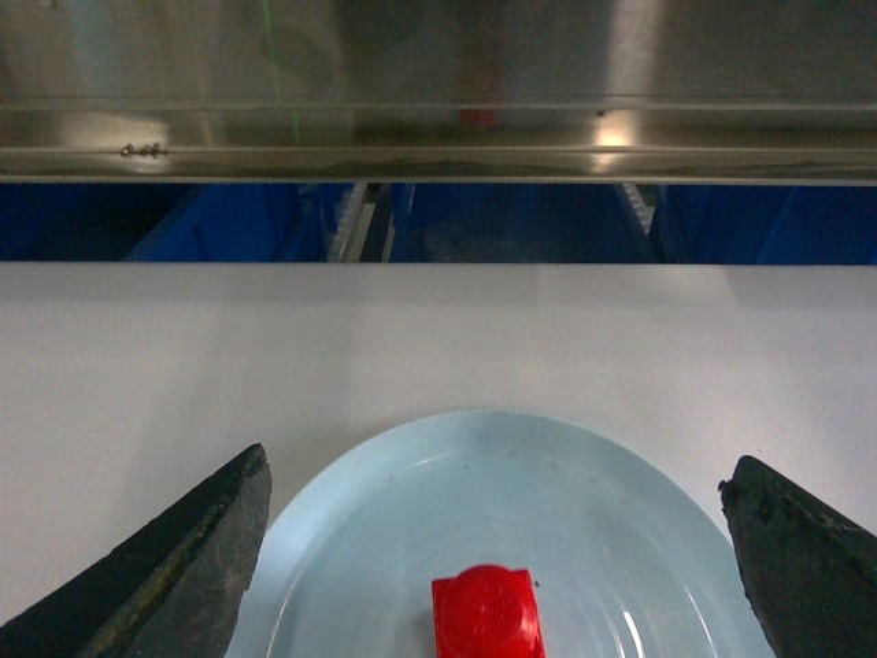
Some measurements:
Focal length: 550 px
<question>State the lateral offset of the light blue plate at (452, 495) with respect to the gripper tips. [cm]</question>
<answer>Around 0.8 centimetres left.</answer>
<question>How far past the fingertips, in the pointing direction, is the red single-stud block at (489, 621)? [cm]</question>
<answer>Estimated 1.1 centimetres.</answer>
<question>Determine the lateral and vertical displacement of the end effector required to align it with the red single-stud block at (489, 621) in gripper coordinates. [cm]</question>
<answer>Shift 0.2 centimetres right and 6.4 centimetres down.</answer>
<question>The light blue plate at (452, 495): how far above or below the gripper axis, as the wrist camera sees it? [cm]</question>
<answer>You need 9.5 centimetres down.</answer>
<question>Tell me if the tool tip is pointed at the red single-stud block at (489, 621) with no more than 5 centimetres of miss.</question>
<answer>no</answer>
